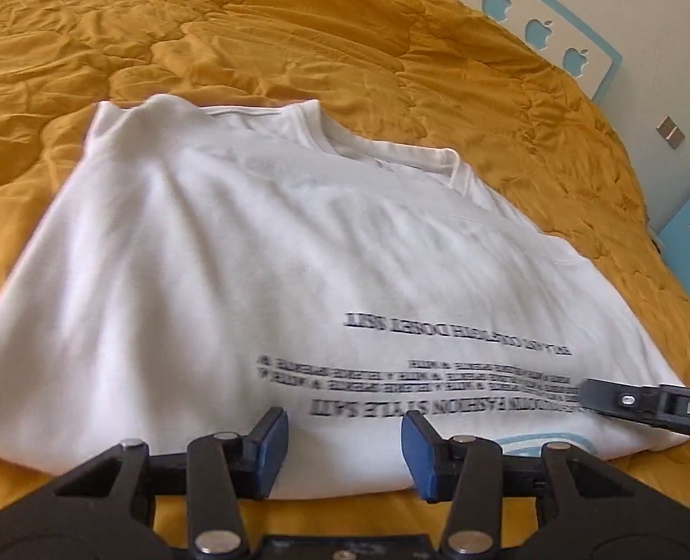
From where the picture was taken, the headboard located at (554, 37) is about 111.7 centimetres away.
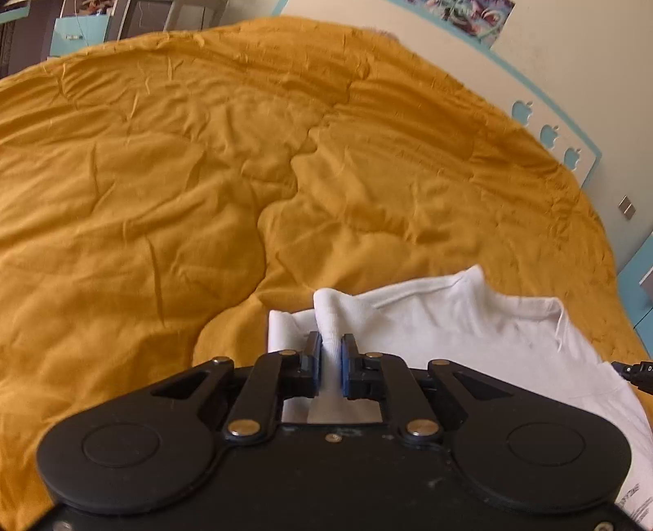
From where the picture was taken, the small white shirt located at (469, 335) is about 21.7 centimetres away.
